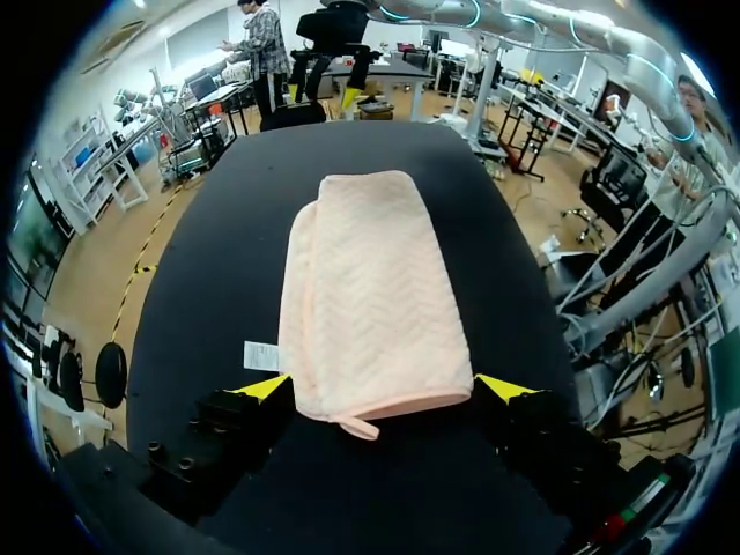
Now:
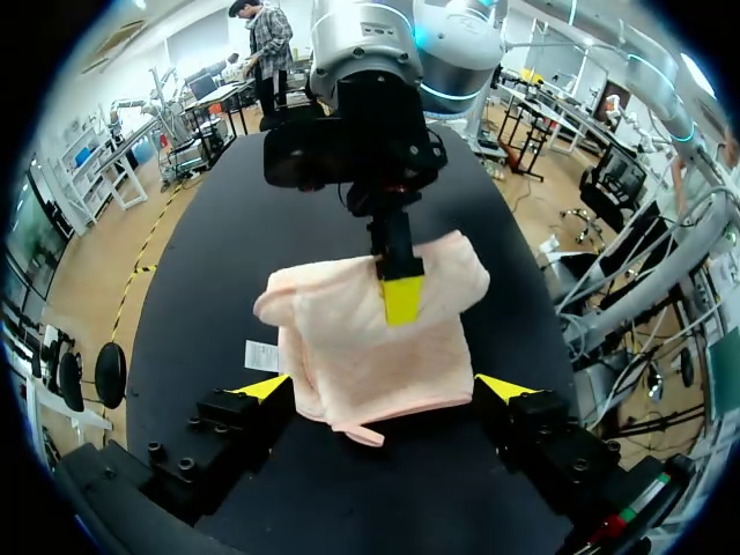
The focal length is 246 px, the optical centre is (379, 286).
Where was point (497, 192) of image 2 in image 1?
[498, 192]
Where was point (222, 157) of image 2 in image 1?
[222, 158]
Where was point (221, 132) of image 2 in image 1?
[221, 132]
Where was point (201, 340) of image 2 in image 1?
[202, 340]
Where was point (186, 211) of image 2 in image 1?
[187, 211]
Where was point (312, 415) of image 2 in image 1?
[313, 414]
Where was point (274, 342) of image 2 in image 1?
[274, 342]
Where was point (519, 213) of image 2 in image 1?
[520, 213]
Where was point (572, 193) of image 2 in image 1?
[573, 193]
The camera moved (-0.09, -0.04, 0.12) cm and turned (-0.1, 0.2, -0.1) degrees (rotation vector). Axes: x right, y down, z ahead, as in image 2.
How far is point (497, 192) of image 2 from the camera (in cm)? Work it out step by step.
Same point in image 1: (498, 192)
Lens distortion: too large to triangulate
Depth ≈ 44.6 cm
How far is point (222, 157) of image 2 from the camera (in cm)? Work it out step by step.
Same point in image 1: (222, 158)
Lens distortion: too large to triangulate
Depth ≈ 49.7 cm
